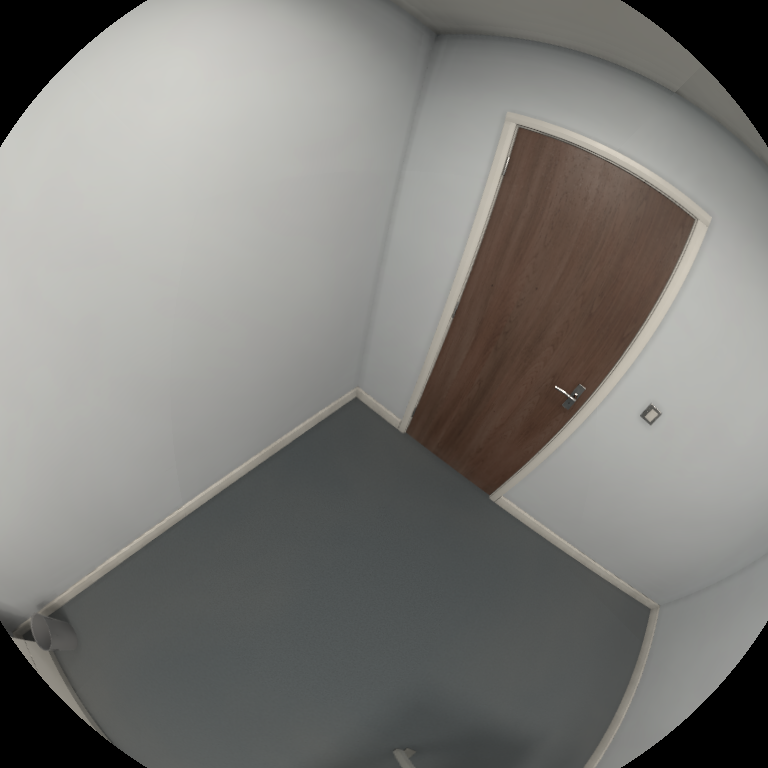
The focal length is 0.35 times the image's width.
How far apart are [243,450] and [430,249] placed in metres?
1.489

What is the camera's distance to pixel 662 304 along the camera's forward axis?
0.612 metres

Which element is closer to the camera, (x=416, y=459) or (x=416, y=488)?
(x=416, y=488)

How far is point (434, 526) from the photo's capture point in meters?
1.521

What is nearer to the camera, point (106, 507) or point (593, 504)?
point (106, 507)

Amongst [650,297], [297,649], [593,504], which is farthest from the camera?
[593,504]

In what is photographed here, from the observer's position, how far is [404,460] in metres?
1.838

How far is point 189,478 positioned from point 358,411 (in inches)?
51.01

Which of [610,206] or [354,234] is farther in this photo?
[354,234]

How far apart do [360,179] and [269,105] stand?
1.778 feet

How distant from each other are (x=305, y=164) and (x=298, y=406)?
51.83 inches

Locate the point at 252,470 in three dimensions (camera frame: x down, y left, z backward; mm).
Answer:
(554, 842, -1543)

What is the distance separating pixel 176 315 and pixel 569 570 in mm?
2669

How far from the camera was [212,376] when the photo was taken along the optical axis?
0.974 meters

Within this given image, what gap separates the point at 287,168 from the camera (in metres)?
0.684

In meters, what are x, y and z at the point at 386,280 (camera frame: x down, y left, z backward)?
(-0.588, -0.014, -1.470)

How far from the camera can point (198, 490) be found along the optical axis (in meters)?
1.225

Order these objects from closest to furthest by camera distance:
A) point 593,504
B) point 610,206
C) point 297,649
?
point 610,206 < point 297,649 < point 593,504

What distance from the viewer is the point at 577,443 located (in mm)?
1133

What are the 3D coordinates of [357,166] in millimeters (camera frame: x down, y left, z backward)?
(-909, 111, -880)

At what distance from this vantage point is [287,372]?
53.73 inches

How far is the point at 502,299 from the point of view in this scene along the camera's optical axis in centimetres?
110.6

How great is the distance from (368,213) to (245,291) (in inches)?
26.81
